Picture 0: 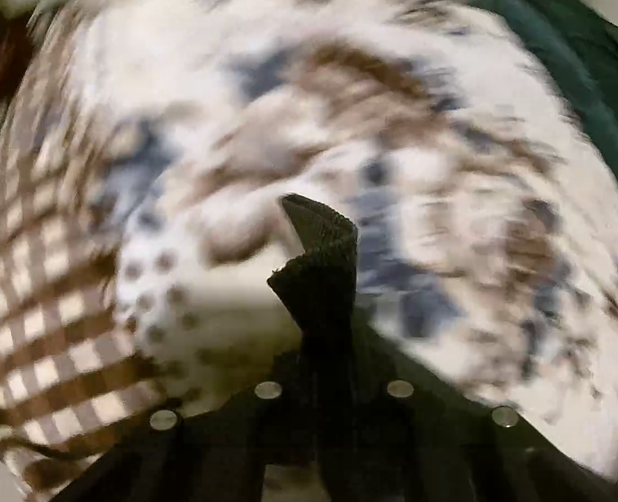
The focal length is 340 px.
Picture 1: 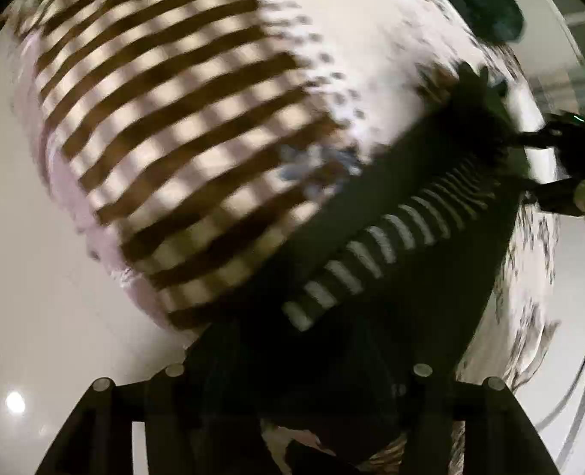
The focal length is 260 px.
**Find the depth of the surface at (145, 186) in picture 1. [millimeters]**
Roughly 122mm from the viewpoint.

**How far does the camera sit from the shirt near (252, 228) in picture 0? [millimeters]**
Maybe 199mm.

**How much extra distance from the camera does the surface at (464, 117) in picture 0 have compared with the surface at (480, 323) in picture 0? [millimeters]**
Roughly 91mm.

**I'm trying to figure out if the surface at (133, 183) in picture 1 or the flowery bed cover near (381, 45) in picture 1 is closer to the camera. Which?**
That's the surface at (133, 183) in picture 1.

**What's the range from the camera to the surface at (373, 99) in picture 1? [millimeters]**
It's 193mm away.

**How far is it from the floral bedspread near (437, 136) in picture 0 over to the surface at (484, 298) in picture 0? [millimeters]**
~154mm

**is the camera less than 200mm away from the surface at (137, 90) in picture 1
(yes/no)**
yes

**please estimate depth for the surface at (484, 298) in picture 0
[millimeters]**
230mm from the camera.

